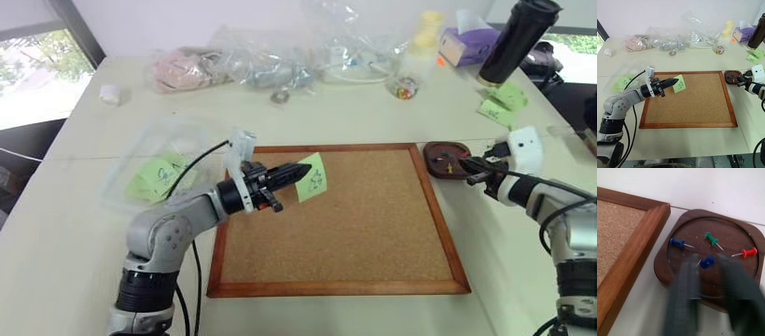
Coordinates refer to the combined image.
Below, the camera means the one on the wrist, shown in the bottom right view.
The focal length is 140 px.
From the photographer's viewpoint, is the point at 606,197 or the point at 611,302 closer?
the point at 611,302

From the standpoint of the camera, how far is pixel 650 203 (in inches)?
6.65

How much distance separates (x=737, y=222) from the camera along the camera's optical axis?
6.03 inches

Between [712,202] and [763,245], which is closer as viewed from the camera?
[763,245]

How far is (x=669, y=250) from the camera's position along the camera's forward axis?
135 mm

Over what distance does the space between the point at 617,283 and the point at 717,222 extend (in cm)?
11.6

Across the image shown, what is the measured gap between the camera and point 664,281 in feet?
0.379

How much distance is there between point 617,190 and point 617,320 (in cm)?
16.5

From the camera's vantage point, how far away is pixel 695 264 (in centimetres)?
8.1

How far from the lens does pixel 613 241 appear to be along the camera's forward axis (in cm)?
14.1

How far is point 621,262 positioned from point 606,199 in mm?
94

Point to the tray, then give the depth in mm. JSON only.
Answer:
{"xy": [753, 238], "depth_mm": 143}

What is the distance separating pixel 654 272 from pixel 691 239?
49mm

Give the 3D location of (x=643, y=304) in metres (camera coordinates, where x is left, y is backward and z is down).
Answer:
(0.031, -0.116, 0.043)

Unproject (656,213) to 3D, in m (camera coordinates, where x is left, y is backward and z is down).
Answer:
(0.028, -0.158, -0.043)

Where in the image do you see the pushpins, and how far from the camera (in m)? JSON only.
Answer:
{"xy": [707, 261], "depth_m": 0.114}

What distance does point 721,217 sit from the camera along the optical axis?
0.512 feet

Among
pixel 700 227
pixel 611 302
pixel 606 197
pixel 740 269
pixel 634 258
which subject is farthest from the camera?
pixel 606 197

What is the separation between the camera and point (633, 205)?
166 millimetres
